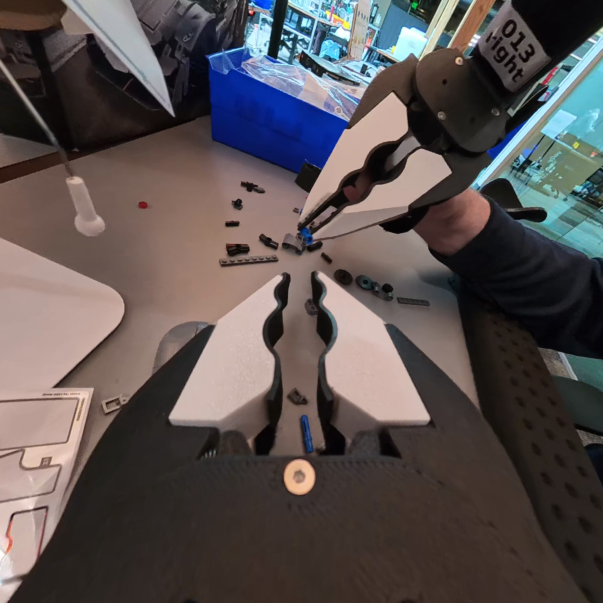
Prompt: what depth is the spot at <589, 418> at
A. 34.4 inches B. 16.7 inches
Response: B

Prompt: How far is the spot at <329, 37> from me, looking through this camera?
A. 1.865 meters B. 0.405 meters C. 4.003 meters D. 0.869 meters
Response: C

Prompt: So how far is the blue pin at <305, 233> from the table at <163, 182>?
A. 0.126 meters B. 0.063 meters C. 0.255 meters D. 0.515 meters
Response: C

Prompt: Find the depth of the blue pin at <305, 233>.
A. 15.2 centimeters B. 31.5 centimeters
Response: A

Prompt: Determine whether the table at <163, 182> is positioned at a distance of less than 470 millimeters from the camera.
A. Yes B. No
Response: A

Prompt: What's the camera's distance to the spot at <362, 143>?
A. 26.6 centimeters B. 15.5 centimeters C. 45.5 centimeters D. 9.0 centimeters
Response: B

